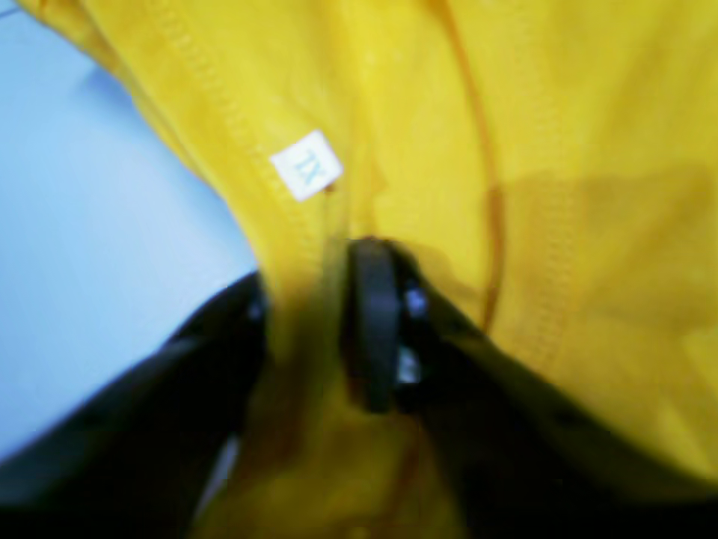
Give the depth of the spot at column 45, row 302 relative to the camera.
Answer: approx. 15.4 cm
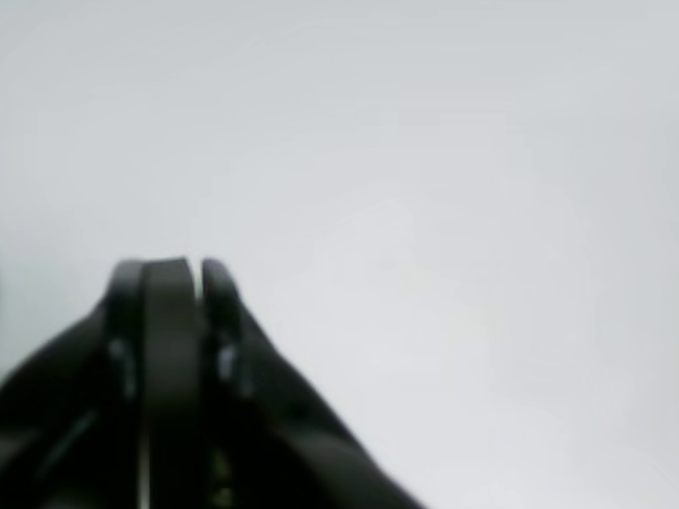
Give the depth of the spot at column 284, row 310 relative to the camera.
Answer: approx. 18.7 cm
